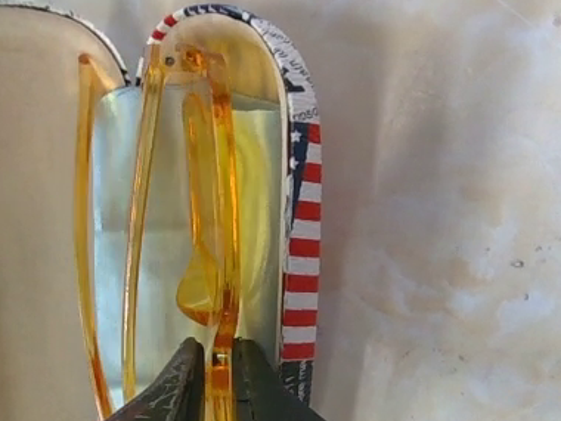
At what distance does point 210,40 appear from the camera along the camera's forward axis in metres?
0.13

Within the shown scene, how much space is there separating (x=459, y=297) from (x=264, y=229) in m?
0.05

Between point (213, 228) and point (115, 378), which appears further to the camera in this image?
point (115, 378)

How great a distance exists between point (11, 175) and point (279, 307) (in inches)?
2.70

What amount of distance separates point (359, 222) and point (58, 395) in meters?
0.09

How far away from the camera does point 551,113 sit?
0.13 metres

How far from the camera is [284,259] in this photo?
0.400ft

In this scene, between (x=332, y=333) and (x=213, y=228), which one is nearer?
(x=213, y=228)

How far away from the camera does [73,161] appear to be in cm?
14.6

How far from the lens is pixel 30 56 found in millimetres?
131

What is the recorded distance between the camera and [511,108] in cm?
13.2

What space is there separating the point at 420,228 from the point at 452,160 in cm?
1.8

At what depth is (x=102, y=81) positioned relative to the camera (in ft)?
0.49

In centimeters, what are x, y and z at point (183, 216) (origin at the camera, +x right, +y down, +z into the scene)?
(-2.4, 0.2, 14.1)

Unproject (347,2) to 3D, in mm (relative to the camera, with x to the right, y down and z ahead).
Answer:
(15, -48, 140)

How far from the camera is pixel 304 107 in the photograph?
0.12 meters

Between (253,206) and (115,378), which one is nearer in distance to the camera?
(253,206)

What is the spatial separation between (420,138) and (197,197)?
54mm

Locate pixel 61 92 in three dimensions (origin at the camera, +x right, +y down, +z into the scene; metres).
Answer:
(-0.053, -0.029, 0.140)

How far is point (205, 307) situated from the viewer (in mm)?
139

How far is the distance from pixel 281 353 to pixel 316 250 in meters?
0.02
